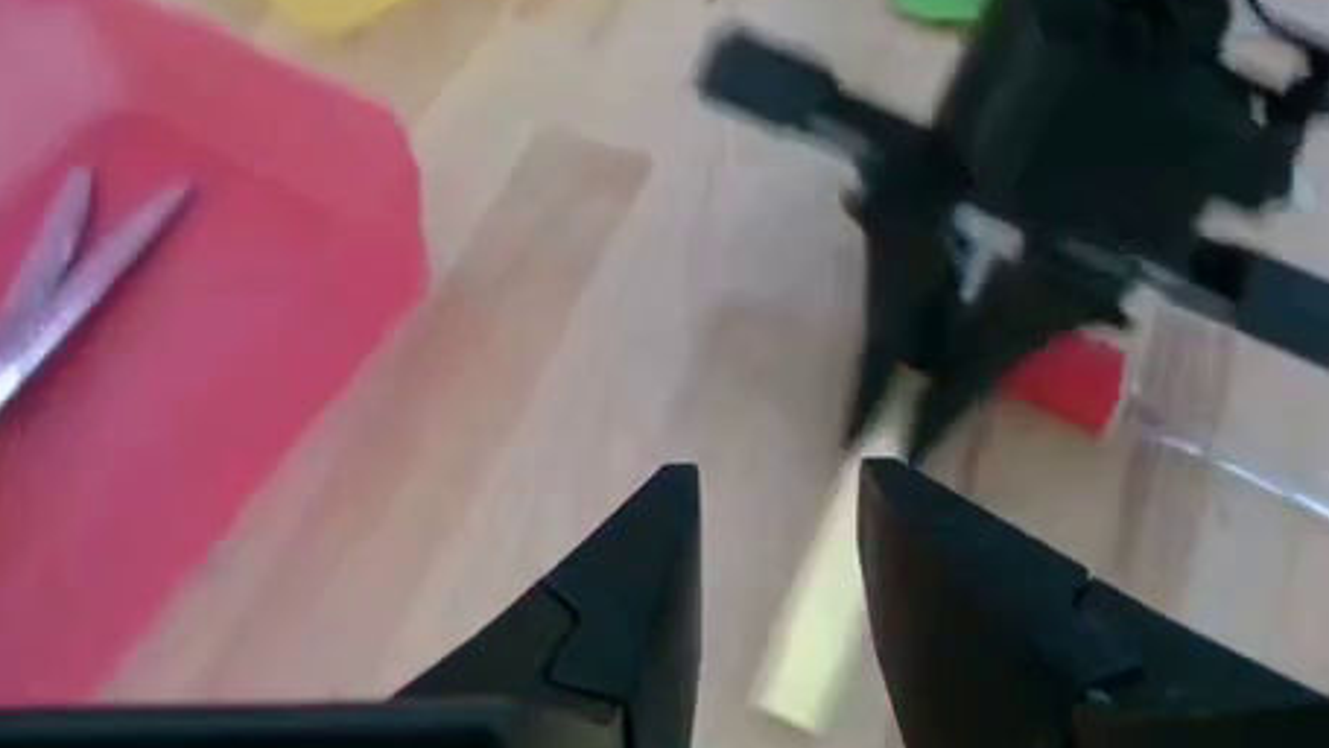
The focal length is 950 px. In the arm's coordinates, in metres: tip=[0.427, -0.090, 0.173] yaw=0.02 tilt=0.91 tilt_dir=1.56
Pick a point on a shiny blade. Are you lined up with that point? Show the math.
Shiny blade: pixel (21, 352)
Spot straight below the gripper: (698, 737)
Offset right in the image ~ -0.224 m
Offset up in the image ~ 0.116 m
Image right, in the arm's axes = (cos(yaw), sin(yaw)) = (cos(0.02), sin(0.02)) = (1.000, 0.020)
Image up, in the arm's axes = (-sin(yaw), cos(yaw)) = (-0.020, 1.000)
Move = offset right * image right + offset up * image up = -0.224 * (1.000, 0.020) + 0.116 * (-0.020, 1.000) = (-0.226, 0.112) m
Target = tip + move = (0.427, -0.090) + (-0.226, 0.112) = (0.201, 0.022) m
Length of the move = sqrt((-0.226)**2 + 0.112**2) = 0.252 m
Lined up (within 0.02 m)? 0.252 >= 0.02, so no
